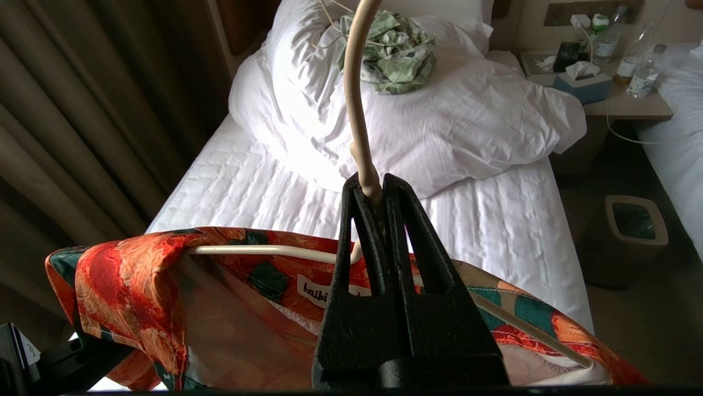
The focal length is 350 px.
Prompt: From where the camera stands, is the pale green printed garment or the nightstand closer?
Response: The pale green printed garment

